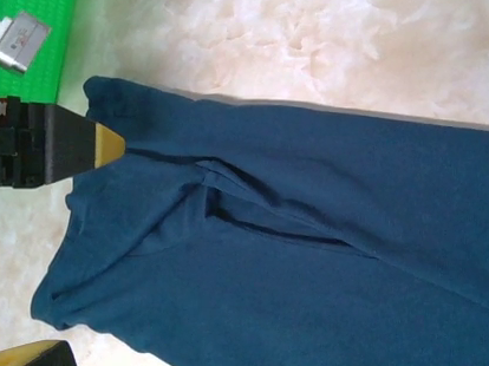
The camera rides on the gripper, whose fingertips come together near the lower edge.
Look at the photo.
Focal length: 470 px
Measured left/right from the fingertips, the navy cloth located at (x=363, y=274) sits 39 mm to the right.
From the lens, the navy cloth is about 292 mm away.
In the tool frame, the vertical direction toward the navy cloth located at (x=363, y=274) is down.
